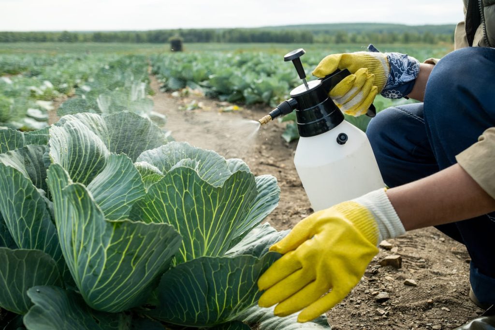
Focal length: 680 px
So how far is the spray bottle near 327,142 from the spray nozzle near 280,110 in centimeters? 9.7
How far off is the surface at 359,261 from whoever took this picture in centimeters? 95.7
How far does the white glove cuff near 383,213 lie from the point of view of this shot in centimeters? 96.9
